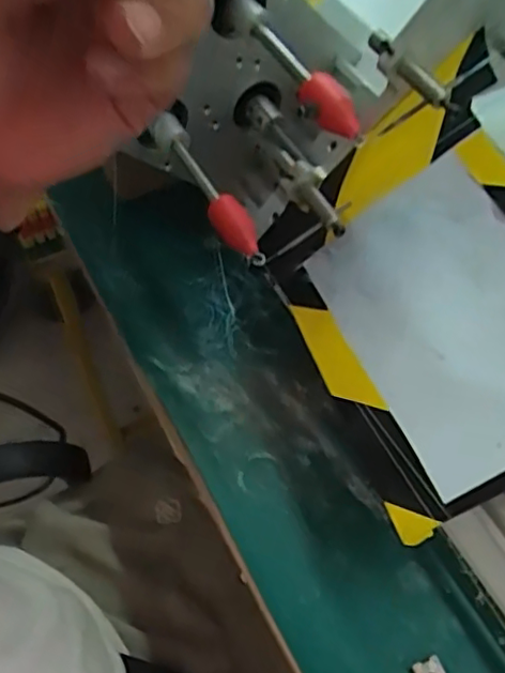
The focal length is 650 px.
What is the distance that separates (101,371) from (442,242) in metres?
0.88

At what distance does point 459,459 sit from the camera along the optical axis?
1.079 ft

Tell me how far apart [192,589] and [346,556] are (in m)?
0.18

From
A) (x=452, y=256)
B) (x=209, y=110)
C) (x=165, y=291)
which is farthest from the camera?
(x=165, y=291)

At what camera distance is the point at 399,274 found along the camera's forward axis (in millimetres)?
380

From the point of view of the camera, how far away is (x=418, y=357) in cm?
35.5

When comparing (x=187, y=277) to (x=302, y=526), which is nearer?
(x=302, y=526)

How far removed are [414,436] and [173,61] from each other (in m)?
0.21

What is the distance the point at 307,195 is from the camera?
1.246 ft

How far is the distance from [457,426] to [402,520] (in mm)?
57

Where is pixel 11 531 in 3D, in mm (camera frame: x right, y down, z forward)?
(-207, 168, 539)

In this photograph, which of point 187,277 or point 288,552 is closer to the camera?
point 288,552

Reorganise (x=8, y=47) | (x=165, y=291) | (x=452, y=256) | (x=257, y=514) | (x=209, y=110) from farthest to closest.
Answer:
1. (x=165, y=291)
2. (x=209, y=110)
3. (x=257, y=514)
4. (x=452, y=256)
5. (x=8, y=47)

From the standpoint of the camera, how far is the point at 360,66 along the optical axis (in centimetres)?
48.0

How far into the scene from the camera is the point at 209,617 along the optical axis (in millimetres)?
517

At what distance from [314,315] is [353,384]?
59 mm

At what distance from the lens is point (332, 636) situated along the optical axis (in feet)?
1.21

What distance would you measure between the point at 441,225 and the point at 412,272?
3.3cm

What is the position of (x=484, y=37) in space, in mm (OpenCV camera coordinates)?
(122, -155, 363)

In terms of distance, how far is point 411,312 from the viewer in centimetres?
36.8

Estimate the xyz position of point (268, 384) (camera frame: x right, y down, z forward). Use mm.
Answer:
(11, 36, 467)

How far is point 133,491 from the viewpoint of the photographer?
0.56 m

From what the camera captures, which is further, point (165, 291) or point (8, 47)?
point (165, 291)
